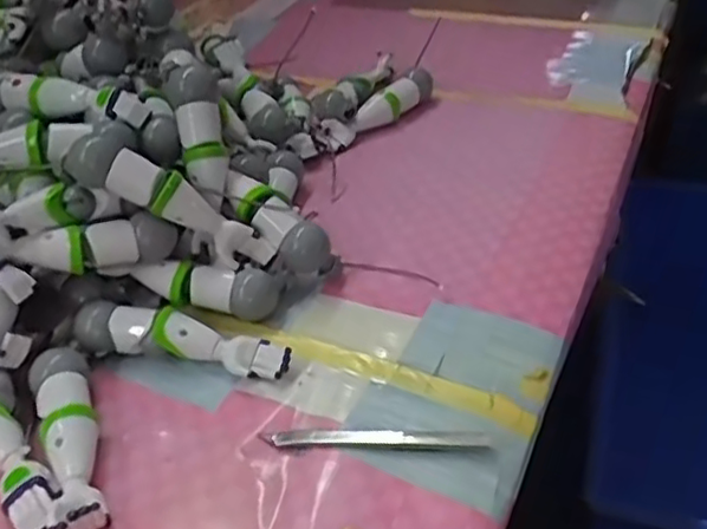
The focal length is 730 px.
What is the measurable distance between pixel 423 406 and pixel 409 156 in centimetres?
28.6

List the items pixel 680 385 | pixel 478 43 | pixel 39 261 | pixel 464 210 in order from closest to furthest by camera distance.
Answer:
pixel 39 261 → pixel 464 210 → pixel 478 43 → pixel 680 385

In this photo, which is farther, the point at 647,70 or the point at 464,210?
the point at 647,70

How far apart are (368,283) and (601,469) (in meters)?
0.982

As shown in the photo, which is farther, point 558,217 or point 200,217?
point 558,217

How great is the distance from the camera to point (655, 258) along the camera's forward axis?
1.006 metres

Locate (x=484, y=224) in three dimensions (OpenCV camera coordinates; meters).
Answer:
(0.104, -0.032, 0.579)

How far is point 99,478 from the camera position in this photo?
42.8cm

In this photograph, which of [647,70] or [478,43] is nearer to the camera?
[647,70]

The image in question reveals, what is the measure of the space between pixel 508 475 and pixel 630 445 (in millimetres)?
996

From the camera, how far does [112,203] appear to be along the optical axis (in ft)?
1.660

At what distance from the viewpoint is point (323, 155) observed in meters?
0.669

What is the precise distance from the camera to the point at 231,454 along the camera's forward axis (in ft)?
1.408

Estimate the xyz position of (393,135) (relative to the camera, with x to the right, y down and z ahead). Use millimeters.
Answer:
(39, -127, 714)

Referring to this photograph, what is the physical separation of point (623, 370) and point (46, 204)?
100.0 cm

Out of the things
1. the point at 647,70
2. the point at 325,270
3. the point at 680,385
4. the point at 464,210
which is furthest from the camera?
the point at 680,385

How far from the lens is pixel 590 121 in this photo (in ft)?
2.258

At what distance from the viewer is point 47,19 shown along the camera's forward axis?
61.2 cm

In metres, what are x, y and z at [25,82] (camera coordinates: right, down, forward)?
(-0.247, -0.138, 0.546)

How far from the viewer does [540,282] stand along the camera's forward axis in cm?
52.6

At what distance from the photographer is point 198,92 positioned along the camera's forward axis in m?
0.521

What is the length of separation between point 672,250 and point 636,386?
0.308 meters

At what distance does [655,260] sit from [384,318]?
638 mm
